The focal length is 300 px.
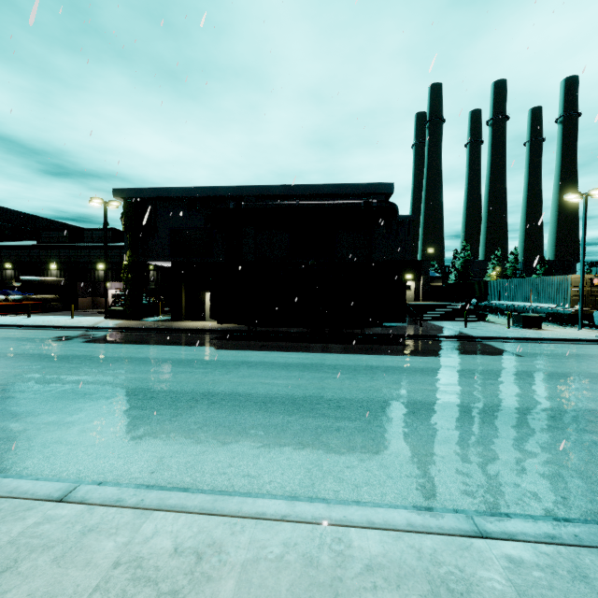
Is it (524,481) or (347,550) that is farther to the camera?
(524,481)

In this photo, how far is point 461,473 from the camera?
485cm

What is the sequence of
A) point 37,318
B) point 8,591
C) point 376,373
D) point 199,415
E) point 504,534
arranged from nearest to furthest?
point 8,591
point 504,534
point 199,415
point 376,373
point 37,318

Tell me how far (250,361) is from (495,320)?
90.6 feet

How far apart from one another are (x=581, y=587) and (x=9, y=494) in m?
6.35

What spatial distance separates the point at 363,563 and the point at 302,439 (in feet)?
9.87

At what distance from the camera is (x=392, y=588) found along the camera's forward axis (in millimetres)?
2691

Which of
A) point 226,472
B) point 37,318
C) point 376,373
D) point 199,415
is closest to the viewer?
point 226,472

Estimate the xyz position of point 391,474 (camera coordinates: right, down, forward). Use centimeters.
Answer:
(149, 282, 480)

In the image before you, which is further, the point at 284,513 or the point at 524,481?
the point at 524,481

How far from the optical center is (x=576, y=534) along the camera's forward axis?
328 centimetres

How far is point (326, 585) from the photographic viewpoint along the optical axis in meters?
2.71

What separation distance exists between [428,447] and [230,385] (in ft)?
18.8

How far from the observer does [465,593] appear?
265cm

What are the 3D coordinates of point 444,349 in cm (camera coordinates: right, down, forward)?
(736, 258, 1514)

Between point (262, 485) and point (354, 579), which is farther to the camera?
point (262, 485)

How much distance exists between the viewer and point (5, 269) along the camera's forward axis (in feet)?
119

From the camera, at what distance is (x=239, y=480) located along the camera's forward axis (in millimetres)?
4594

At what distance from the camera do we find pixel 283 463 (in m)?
5.05

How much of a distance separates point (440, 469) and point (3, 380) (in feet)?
40.6

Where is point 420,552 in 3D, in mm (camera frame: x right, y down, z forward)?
(1239, 2597, 3061)

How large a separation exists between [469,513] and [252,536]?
279 cm

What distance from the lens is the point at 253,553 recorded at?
303 centimetres
